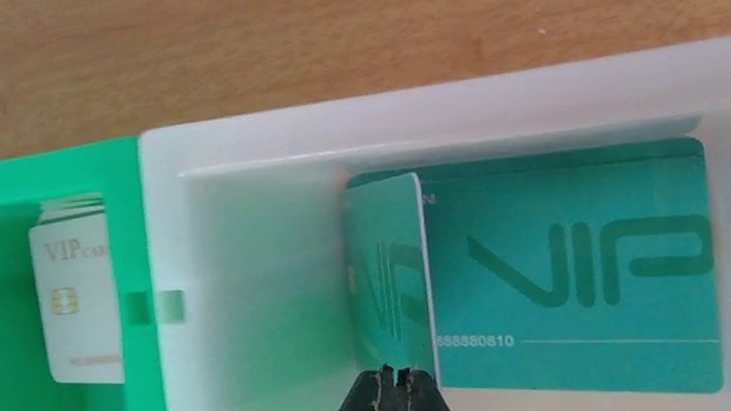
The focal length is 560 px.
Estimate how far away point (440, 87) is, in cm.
9.0
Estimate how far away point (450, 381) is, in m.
0.143
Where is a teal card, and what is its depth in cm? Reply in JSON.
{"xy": [383, 211], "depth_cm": 13.7}
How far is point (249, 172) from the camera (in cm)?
10.8
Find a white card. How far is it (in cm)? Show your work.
Location: (70, 251)
Endpoints: (66, 221), (89, 382)
Apparent span = √((89 − 66)² + (382 − 221)²) = 163 px
True span ≈ 5.6 cm
Depth = focal length × true span ÷ apparent span = 560 × 5.6 ÷ 163 = 19.2 cm
